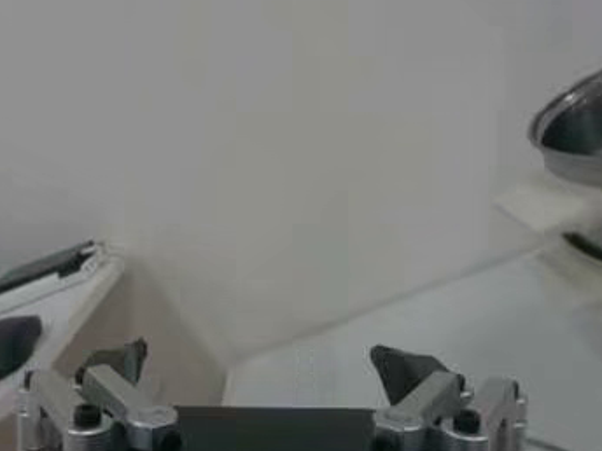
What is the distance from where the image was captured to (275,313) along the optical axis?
783 millimetres

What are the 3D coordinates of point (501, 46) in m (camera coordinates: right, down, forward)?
(0.224, -0.203, 0.672)

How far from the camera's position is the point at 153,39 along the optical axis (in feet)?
2.239

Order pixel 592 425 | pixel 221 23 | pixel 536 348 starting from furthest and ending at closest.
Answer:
1. pixel 221 23
2. pixel 536 348
3. pixel 592 425

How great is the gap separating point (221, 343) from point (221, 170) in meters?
0.246

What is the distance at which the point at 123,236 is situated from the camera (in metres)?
0.760

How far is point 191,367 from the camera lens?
0.813 m

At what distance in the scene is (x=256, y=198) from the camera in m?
0.736

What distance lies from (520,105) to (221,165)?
1.185 feet

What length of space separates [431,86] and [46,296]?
543 mm

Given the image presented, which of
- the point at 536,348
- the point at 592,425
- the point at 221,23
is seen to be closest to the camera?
the point at 592,425

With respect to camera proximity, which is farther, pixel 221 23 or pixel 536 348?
pixel 221 23

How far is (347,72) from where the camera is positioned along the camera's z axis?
27.04 inches

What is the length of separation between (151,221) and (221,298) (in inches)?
5.55

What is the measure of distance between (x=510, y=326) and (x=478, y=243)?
5.67 inches

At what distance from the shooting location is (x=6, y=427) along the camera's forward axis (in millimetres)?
820

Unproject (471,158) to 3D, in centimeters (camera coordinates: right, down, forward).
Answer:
(20.1, -8.1, 71.2)

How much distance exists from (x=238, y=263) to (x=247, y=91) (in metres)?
0.224

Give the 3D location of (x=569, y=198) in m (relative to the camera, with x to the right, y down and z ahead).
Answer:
(0.162, -0.017, 0.369)

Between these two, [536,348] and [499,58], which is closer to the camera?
[536,348]

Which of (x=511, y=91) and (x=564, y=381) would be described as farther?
(x=511, y=91)

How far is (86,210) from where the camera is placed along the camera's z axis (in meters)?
0.751

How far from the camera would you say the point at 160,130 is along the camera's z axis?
71.5cm
